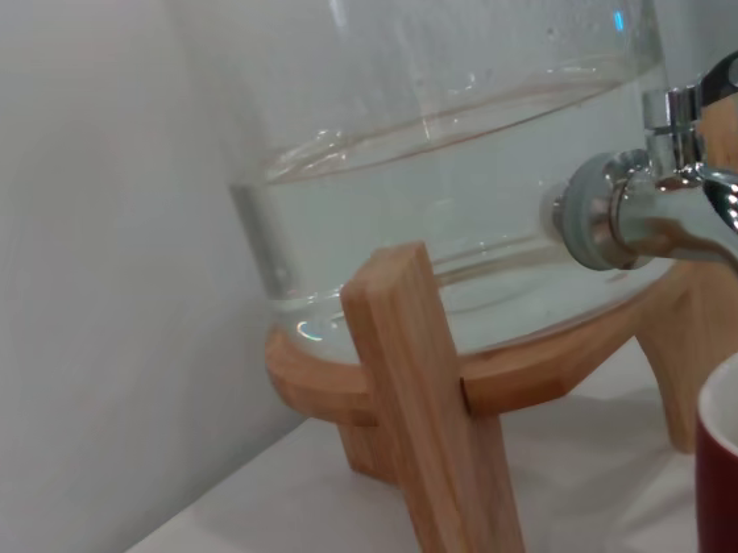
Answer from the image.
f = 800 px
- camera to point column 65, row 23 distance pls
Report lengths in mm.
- 359mm
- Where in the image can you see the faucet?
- column 667, row 215
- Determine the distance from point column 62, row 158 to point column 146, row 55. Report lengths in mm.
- 68mm
